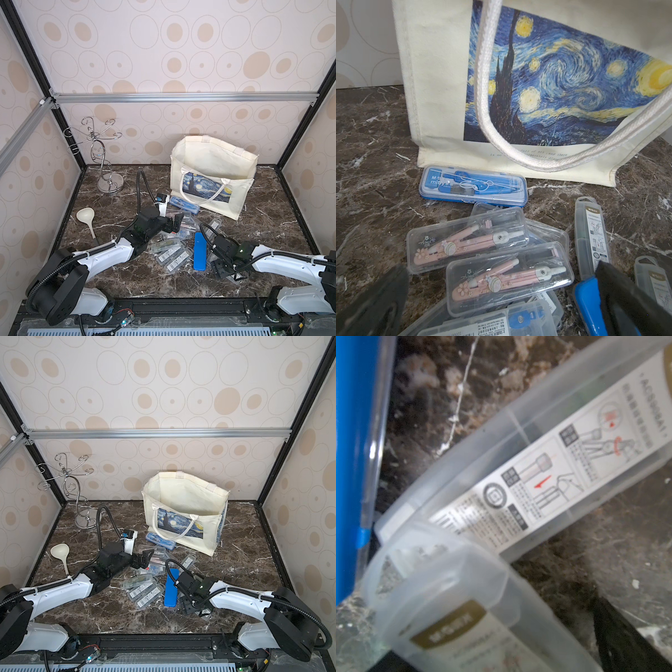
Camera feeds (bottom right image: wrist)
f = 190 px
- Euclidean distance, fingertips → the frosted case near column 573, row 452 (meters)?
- Approximately 0.076 meters.
